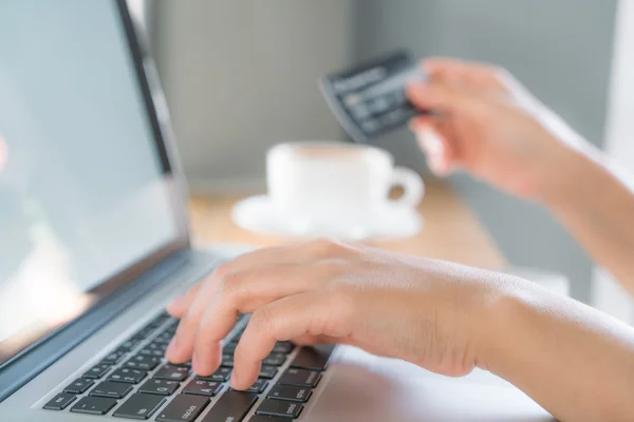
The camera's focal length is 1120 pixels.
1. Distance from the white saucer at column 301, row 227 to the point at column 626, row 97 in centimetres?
25.4 cm
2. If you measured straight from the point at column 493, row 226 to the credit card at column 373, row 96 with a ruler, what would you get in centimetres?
27.2 cm
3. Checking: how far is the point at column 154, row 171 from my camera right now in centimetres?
67.5 cm
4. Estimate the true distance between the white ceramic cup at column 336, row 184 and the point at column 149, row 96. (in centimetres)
15.9 cm
